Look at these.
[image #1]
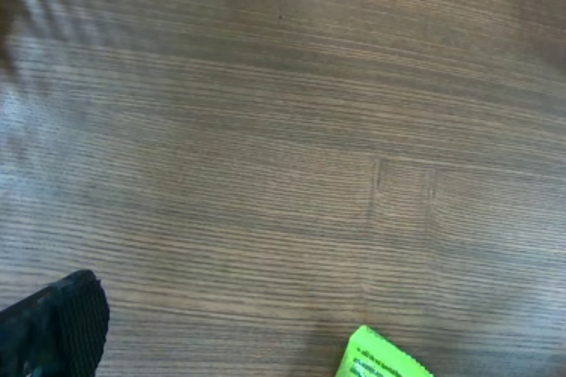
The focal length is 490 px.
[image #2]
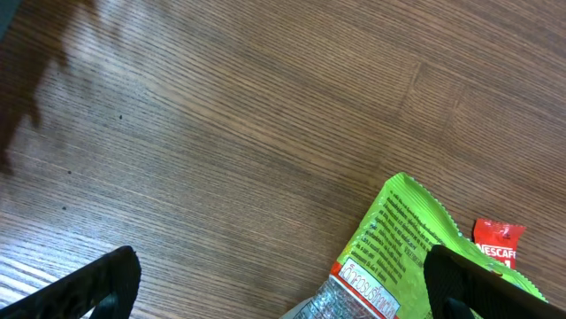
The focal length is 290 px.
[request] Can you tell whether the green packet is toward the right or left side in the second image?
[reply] right
